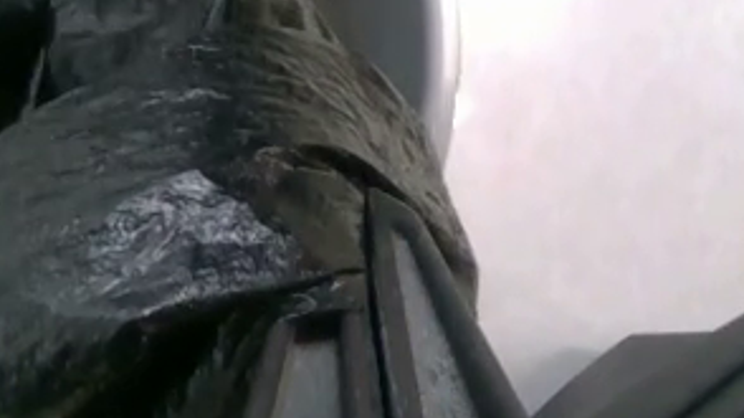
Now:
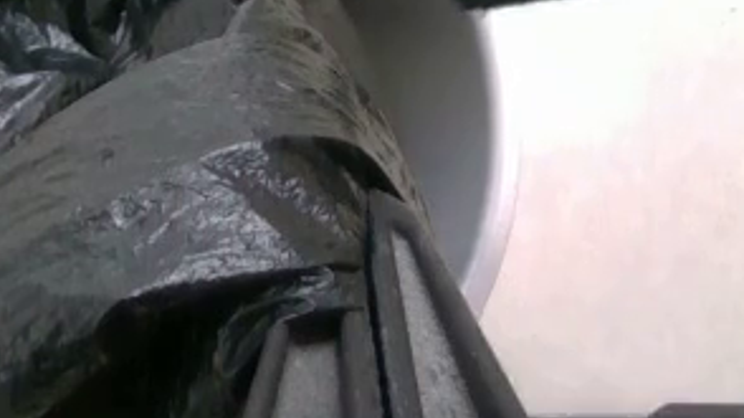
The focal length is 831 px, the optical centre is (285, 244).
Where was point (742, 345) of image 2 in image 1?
[706, 273]
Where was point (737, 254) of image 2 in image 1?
[702, 180]
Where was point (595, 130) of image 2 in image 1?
[556, 53]
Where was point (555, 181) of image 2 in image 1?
[515, 107]
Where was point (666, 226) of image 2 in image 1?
[630, 153]
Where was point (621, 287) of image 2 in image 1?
[583, 216]
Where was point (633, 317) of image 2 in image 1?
[596, 247]
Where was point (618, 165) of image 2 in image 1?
[580, 90]
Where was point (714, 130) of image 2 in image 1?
[679, 52]
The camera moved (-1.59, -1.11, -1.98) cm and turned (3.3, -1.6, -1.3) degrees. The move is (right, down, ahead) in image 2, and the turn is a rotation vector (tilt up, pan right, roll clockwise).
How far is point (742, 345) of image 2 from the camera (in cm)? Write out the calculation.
Match in image 1: (706, 273)
Lens distortion: small
With the camera's turn undone = (706, 273) rotated by (-3.3, 1.6, 1.3) degrees = (736, 332)
Parallax in y = 332 − 345 = -13 px
Pixels from centre = 332 − 244 = 88 px
Depth = (focal length × move down − pixels from centre × move ahead) / parallax = (831 × (-1.11) − 88 × (-1.98)) / (-13) = (-922.41 − (-174.24)) / (-13) = -748.17 / (-13) = 57.6 cm
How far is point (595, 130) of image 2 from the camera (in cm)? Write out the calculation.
Match in image 1: (556, 53)
Lens distortion: small
With the camera's turn undone = (556, 53) rotated by (-3.3, 1.6, 1.3) degrees = (582, 108)
Parallax in y = 108 − 130 = -22 px
Pixels from centre = 108 − 244 = -136 px
Depth = (focal length × move down − pixels from centre × move ahead) / parallax = (831 × (-1.11) − (-136) × (-1.98)) / (-22) = (-922.41 − 269.28) / (-22) = -1191.69 / (-22) = 54.2 cm
